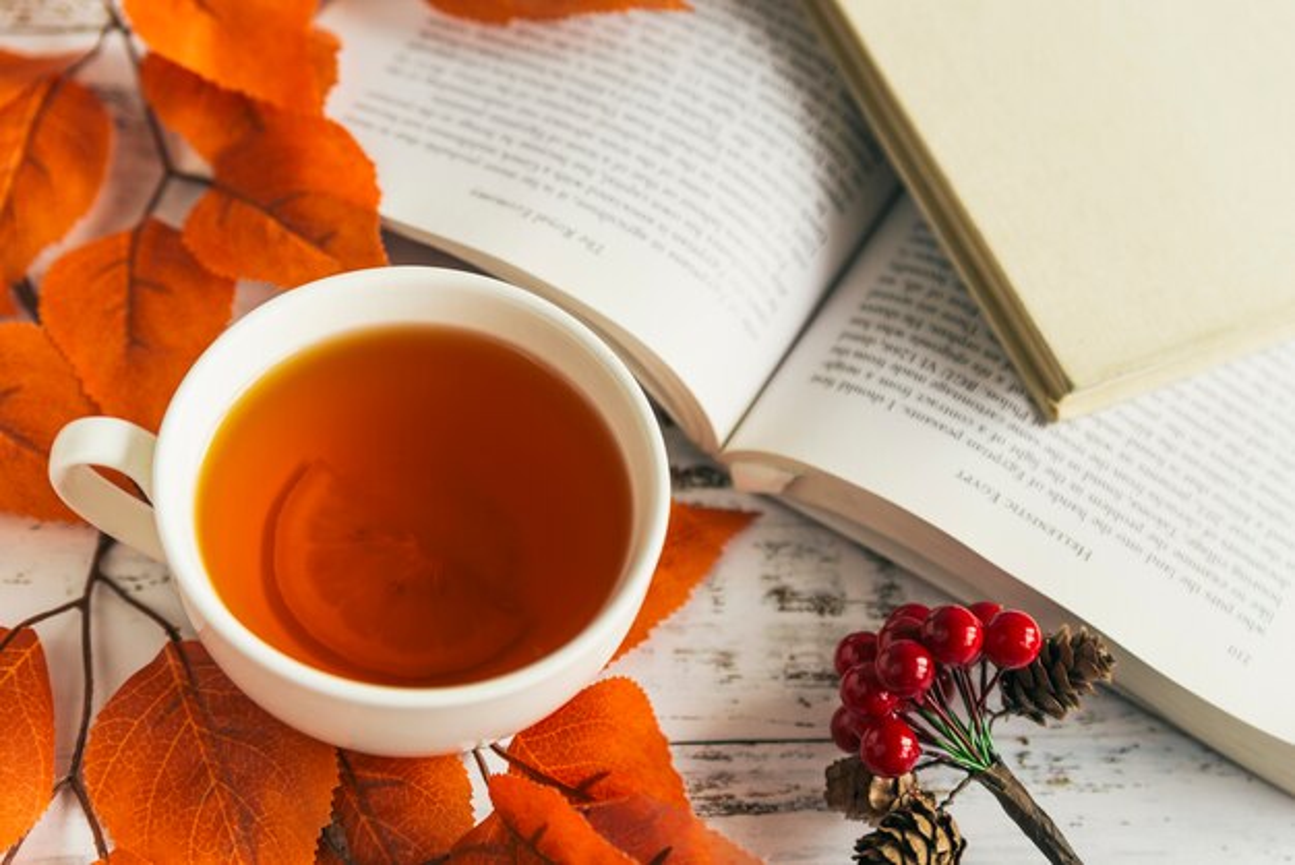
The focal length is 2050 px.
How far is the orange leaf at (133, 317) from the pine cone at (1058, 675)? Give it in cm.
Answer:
21.3 cm
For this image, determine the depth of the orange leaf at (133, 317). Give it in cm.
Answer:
45.1 cm
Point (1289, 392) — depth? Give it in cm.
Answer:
47.0 cm
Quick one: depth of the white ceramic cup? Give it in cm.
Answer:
40.5 cm
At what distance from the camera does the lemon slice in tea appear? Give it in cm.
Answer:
40.3 cm
